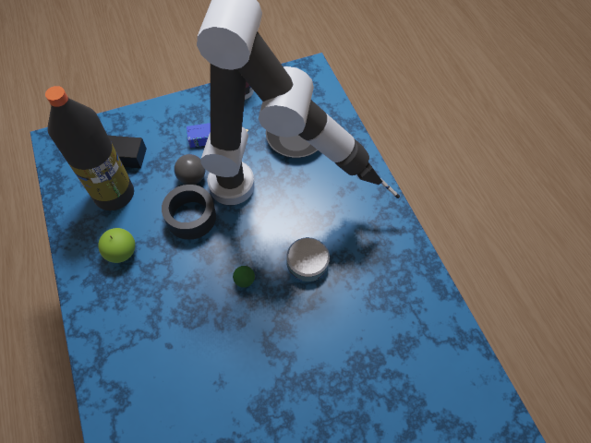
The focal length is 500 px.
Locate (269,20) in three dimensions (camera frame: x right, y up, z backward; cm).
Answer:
(-12.4, 94.8, -233.7)

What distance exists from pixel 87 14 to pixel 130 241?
1.827 m

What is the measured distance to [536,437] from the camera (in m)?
0.858

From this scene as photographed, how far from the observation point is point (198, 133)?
112.3 cm

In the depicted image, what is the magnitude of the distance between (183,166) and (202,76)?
125.2cm

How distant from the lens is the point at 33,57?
2.202 meters

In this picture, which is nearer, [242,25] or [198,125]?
[242,25]

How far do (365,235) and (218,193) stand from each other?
0.321m

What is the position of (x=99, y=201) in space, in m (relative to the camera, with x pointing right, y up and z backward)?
(-0.408, 0.041, -1.029)

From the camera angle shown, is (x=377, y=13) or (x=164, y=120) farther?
(x=377, y=13)

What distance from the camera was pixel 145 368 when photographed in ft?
2.965

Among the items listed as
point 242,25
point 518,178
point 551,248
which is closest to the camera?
point 242,25

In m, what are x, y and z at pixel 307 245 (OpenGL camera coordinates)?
(0.023, -0.049, -0.987)

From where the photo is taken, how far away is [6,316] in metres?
1.644

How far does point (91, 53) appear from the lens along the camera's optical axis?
87.31 inches

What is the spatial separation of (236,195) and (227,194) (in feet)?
0.064

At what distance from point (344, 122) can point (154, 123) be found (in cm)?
45.1

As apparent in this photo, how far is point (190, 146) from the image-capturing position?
3.724 feet

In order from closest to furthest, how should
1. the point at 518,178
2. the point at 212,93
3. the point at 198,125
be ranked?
the point at 212,93 → the point at 198,125 → the point at 518,178

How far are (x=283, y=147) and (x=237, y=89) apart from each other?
14.29 inches

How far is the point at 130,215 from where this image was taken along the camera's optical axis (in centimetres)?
105.4

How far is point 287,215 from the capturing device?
106.0 centimetres

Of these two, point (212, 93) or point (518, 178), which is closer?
point (212, 93)
